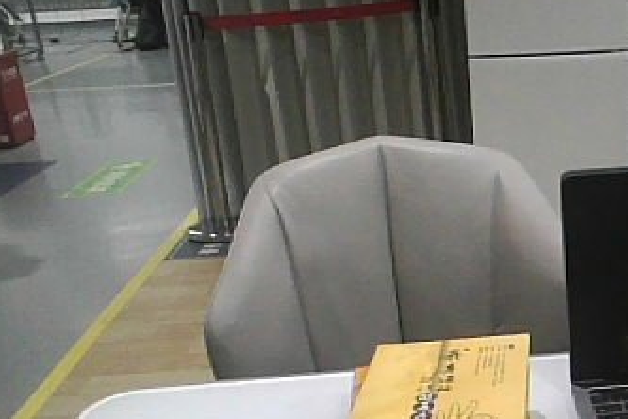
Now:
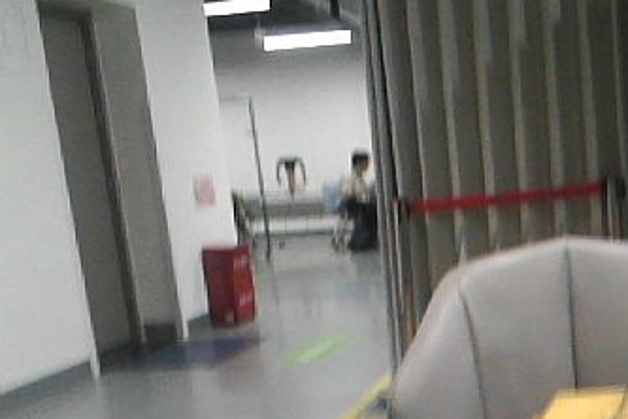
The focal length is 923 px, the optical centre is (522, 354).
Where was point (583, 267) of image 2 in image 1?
[399, 169]
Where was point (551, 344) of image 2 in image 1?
[370, 249]
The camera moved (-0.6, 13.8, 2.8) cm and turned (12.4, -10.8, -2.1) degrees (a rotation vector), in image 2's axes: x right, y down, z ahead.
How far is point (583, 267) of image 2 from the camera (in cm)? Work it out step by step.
In image 1: (399, 169)
Lens distortion: small
Without the rotation = (399, 169) rotated by (-12.4, 10.8, 2.1) degrees = (578, 371)
Parallax in y = 371 - 267 = 104 px
Pixels from centre = 371 - 354 = 17 px
Depth = (focal length · move down - pixels from centre · move ahead) / parallax = (923 · 13.8 - 17 · 2.8) / 104 = (12737.4 - 47.6) / 104 = 12689.8 / 104 = 122.0 cm
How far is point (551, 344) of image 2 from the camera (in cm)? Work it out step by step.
In image 1: (370, 249)
Lens distortion: small
Without the rotation = (370, 249) rotated by (-12.4, 10.8, 2.1) degrees = (546, 448)
Parallax in y = 448 - 344 = 104 px
Pixels from centre = 448 - 354 = 94 px
Depth = (focal length · move down - pixels from centre · move ahead) / parallax = (923 · 13.8 - 94 · 2.8) / 104 = (12737.4 - 263.2) / 104 = 12474.2 / 104 = 119.9 cm
